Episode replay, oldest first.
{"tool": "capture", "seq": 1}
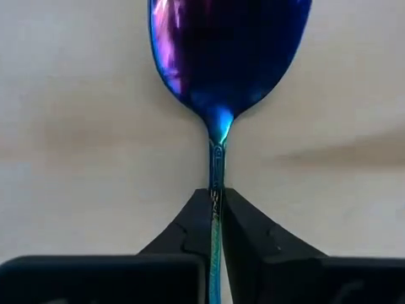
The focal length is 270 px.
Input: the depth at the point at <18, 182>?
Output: around 10.7 cm
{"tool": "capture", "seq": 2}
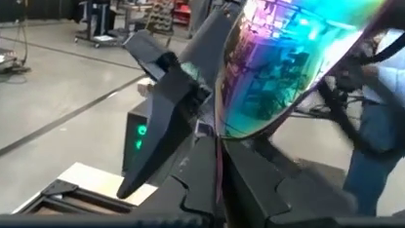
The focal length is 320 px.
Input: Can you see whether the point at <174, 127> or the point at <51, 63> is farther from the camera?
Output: the point at <51, 63>
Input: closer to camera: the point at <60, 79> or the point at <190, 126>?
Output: the point at <190, 126>
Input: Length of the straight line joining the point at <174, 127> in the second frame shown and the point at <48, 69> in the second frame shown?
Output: around 423.7 cm
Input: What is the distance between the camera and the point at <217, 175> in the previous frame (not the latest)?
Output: around 10.8 cm
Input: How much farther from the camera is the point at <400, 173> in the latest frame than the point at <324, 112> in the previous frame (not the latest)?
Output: 270.9 cm
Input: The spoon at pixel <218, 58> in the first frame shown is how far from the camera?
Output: around 9.3 cm
